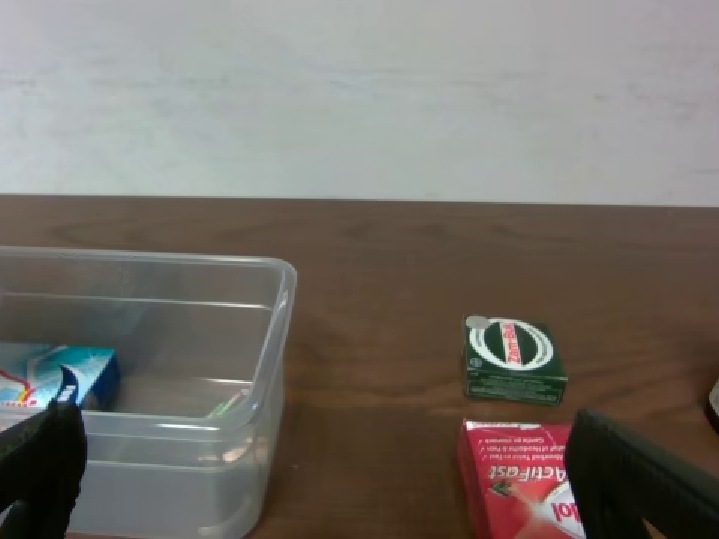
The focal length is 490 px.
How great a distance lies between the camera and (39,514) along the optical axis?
7.9cm

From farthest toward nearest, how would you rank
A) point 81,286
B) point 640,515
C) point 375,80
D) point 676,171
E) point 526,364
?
point 676,171 > point 375,80 > point 526,364 > point 81,286 > point 640,515

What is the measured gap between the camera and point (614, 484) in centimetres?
8.3

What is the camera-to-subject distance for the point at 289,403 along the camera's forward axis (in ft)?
1.056

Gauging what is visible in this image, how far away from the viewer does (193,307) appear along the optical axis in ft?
0.996

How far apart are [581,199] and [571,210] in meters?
0.025

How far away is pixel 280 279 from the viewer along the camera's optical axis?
0.288 meters

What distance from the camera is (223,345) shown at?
0.318m

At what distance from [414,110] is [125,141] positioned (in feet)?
1.127

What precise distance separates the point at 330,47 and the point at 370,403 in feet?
1.242

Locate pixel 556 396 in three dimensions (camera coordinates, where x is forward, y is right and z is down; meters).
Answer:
(0.326, 0.128, 0.083)

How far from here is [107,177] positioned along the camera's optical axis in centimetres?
58.5

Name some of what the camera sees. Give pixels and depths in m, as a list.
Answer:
- red box (525,479): 0.241 m

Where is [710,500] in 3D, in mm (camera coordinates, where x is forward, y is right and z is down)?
(65, 45, 30)

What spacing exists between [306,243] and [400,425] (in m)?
0.249

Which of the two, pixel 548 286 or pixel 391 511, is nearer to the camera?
pixel 391 511

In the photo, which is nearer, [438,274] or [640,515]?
[640,515]

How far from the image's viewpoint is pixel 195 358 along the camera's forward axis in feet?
1.064
